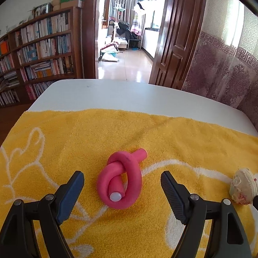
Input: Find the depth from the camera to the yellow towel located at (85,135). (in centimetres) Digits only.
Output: 17.3
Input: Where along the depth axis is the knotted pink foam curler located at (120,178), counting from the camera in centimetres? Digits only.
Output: 12.1
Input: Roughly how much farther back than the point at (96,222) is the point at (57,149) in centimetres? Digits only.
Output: 5.4
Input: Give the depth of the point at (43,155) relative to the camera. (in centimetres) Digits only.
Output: 13.8
